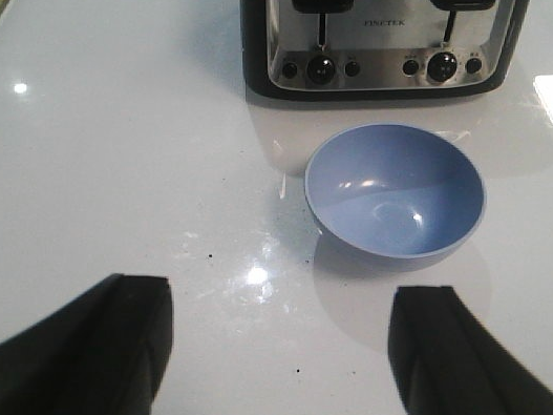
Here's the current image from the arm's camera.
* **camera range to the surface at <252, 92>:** 54 cm
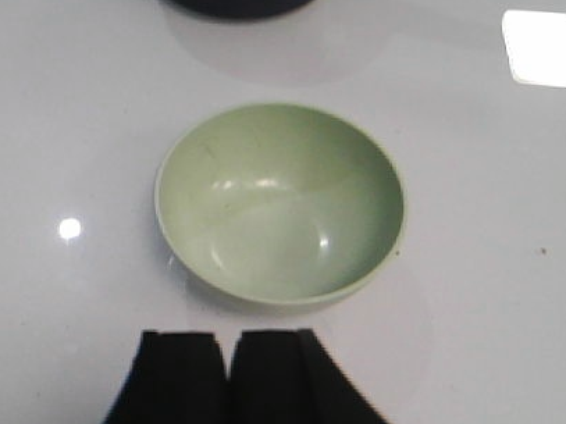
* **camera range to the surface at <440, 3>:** 56 cm
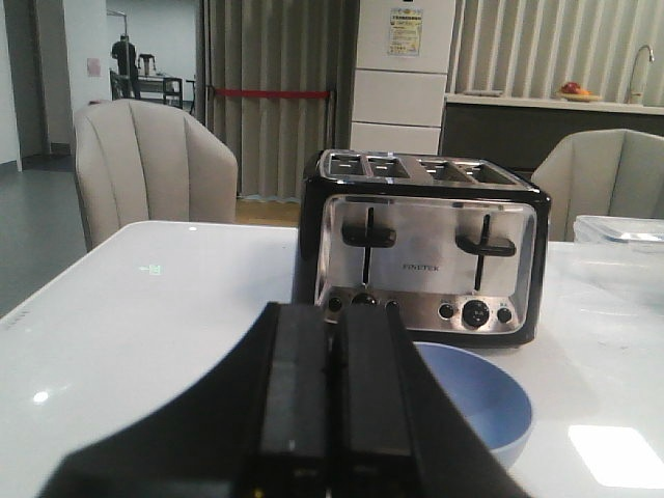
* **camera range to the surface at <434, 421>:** 8 cm
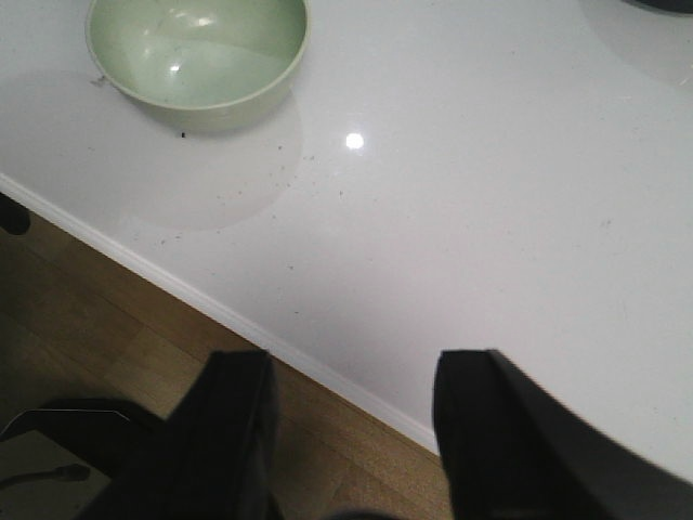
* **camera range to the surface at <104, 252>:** 33 cm
